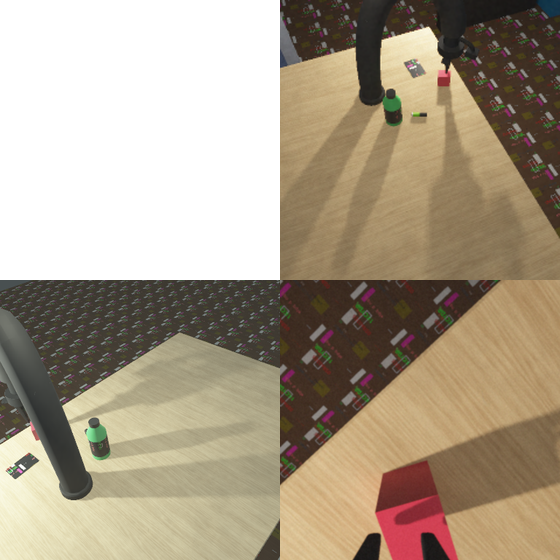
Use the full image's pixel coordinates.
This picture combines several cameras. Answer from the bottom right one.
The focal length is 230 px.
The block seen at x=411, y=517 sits 10.8 cm from the camera.
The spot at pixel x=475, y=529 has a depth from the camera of 16.5 cm.
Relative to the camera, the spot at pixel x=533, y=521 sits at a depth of 16.8 cm.
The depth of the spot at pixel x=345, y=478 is 15.1 cm.
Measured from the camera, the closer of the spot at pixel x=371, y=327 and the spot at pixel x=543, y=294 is the spot at pixel x=543, y=294.
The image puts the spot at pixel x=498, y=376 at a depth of 14.8 cm.
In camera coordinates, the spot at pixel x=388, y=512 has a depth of 10.7 cm.
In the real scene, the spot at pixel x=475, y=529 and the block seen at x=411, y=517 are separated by 7.8 cm, point to point.
